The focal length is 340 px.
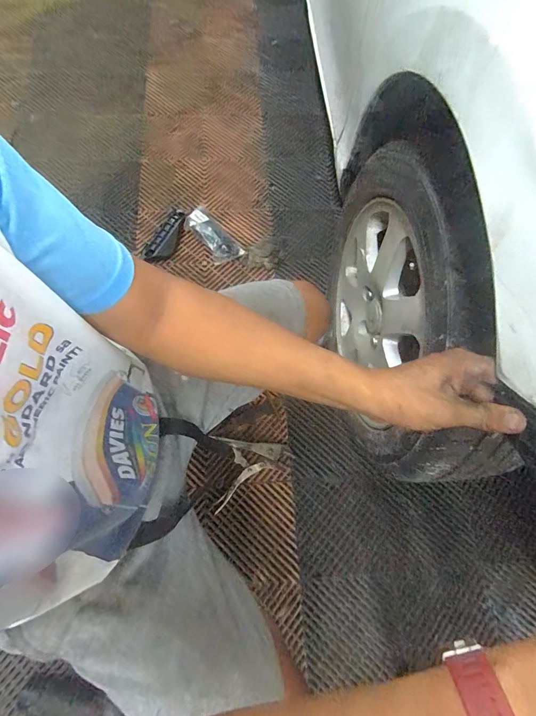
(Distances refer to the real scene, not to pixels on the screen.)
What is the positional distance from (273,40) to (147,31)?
17.91 inches

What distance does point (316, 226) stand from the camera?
1.06 meters

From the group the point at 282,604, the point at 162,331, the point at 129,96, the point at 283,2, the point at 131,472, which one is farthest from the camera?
the point at 283,2

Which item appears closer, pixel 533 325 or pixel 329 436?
pixel 533 325

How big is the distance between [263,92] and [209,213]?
22.27 inches

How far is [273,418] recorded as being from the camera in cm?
83.7

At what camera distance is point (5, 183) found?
0.23 metres

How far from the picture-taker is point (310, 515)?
30.59 inches

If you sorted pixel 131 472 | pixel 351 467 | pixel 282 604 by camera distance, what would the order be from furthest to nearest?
1. pixel 351 467
2. pixel 282 604
3. pixel 131 472

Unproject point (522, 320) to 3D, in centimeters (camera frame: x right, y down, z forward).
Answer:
(19.6, -2.9, 26.6)

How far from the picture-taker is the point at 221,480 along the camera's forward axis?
0.80 metres

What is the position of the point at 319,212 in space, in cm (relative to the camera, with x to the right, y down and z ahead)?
(16.1, -45.6, 107.8)

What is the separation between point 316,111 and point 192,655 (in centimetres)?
141.8

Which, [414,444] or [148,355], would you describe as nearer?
[148,355]

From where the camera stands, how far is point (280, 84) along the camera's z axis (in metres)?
1.20

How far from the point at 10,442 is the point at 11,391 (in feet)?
0.12

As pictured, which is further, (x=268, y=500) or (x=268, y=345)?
(x=268, y=500)

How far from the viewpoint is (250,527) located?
0.77 meters

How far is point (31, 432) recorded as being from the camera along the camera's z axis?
0.949ft

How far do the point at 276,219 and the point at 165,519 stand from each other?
34.98 inches

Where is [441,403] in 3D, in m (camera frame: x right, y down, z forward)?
(0.148, 0.038, 0.293)

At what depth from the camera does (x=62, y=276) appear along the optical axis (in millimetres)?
267

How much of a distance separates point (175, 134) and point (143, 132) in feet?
0.34
